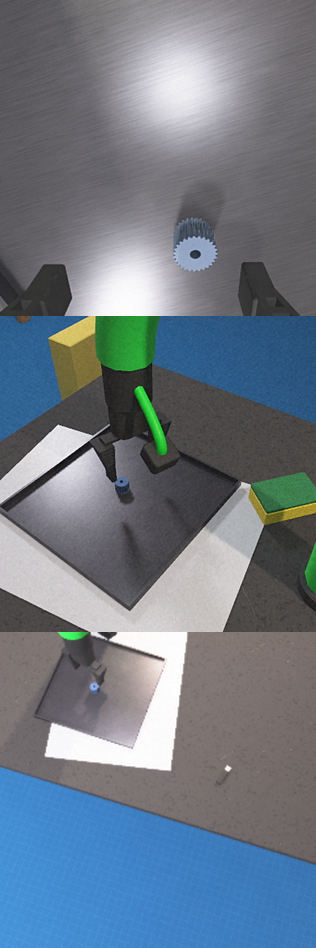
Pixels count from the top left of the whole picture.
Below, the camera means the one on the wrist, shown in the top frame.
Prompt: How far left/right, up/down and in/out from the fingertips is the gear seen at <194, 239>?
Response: 19 mm to the right; 1 mm up; 29 mm forward

